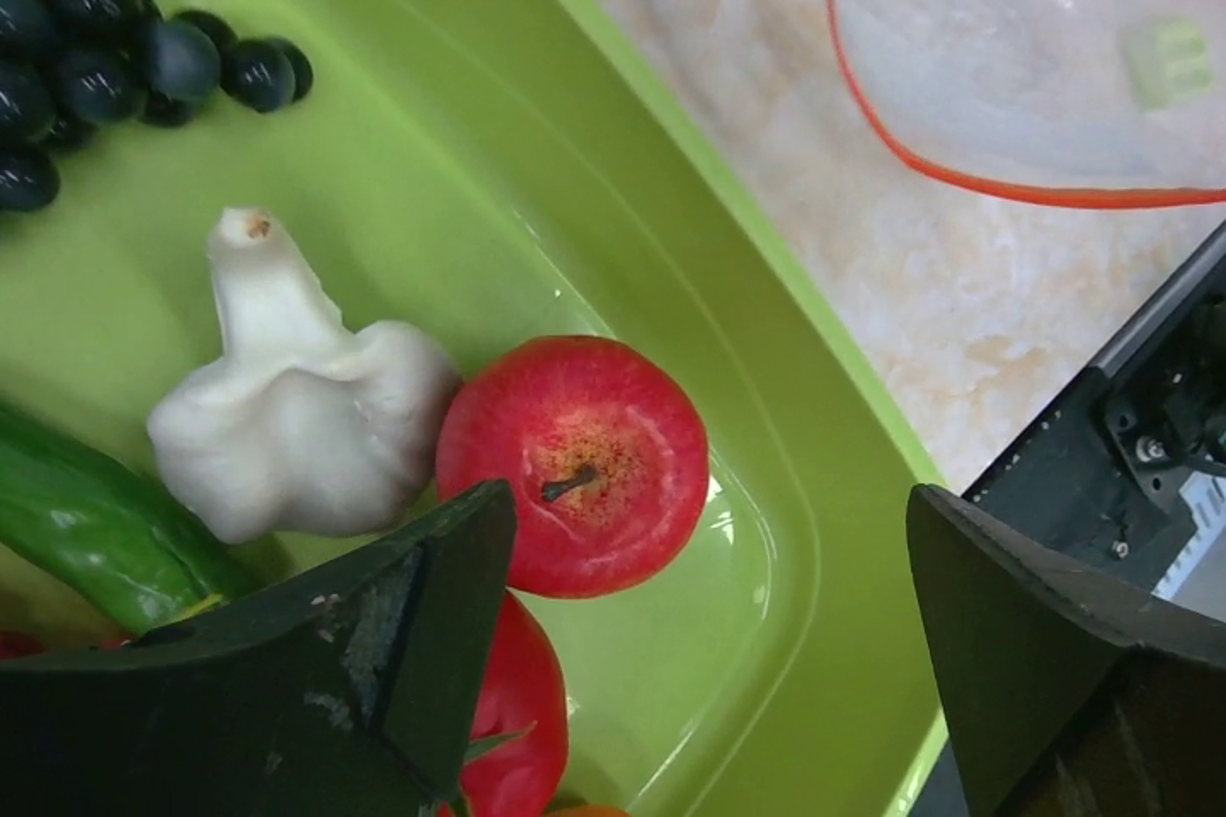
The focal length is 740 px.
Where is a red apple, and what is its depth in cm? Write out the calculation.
Location: (574, 424)
Endpoints: (496, 361), (661, 569)
Size in pixels = sqrt((661 - 496)**2 + (569 - 361)**2) = 265 px
Real size ~ 7.3 cm
Depth = focal length * real size / size in pixels = 740 * 7.3 / 265 = 20.4 cm
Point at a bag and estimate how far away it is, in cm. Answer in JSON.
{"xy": [1071, 102], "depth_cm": 36.9}
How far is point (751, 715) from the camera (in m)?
0.274
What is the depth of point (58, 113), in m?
0.175
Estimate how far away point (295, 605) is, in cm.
8.4
